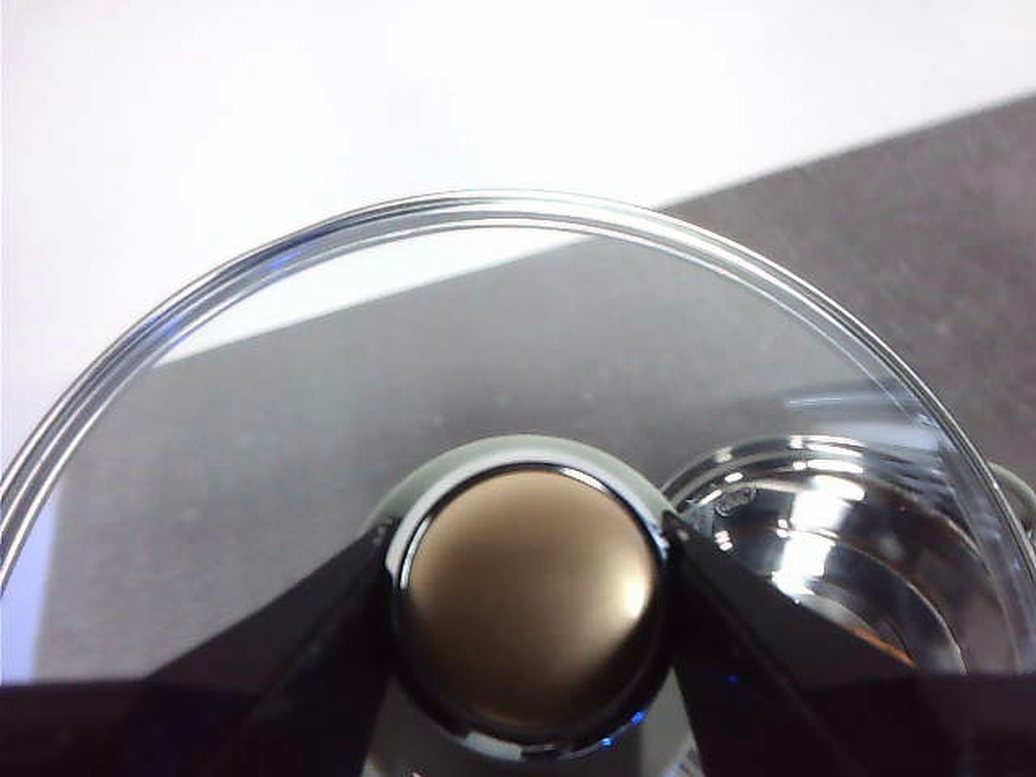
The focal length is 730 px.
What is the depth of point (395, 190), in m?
0.75
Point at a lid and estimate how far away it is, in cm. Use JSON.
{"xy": [232, 441], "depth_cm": 72.8}
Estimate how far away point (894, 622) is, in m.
0.41
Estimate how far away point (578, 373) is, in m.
0.71
